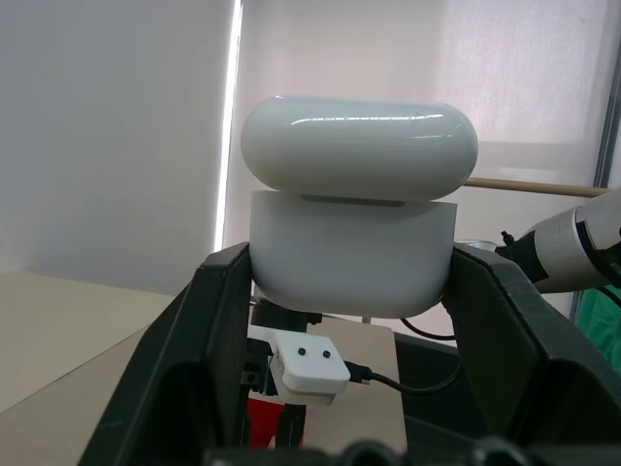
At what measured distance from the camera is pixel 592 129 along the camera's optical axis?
95.6 centimetres

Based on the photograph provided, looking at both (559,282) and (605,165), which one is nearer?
(559,282)

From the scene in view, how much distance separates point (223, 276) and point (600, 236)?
12.22 inches

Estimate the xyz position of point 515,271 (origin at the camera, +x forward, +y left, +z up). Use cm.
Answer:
(7.7, -4.1, -0.7)

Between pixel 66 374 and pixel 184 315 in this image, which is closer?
pixel 184 315

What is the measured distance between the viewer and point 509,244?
1.193ft

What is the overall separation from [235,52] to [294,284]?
122.0 cm

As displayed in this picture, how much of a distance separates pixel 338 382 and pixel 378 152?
203 millimetres

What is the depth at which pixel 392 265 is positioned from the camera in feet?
0.294

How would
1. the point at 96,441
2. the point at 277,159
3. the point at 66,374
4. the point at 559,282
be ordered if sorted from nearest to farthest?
1. the point at 96,441
2. the point at 277,159
3. the point at 559,282
4. the point at 66,374

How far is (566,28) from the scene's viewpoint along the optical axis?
3.080 ft

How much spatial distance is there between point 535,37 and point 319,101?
1.149 metres

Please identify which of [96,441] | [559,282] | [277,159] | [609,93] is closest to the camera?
[96,441]

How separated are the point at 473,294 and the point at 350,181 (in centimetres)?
3.7

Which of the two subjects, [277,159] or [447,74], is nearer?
[277,159]

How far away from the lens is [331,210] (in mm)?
88

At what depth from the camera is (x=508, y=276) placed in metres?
0.075

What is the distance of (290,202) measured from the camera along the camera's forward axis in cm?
8.9

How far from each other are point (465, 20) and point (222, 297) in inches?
45.40

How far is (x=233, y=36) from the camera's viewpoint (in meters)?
1.157

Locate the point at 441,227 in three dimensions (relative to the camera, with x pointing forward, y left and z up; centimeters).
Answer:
(8.8, -3.0, 0.2)

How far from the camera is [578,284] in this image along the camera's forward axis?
30.8 cm

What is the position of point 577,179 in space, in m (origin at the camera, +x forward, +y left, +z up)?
(0.978, -0.691, 0.146)
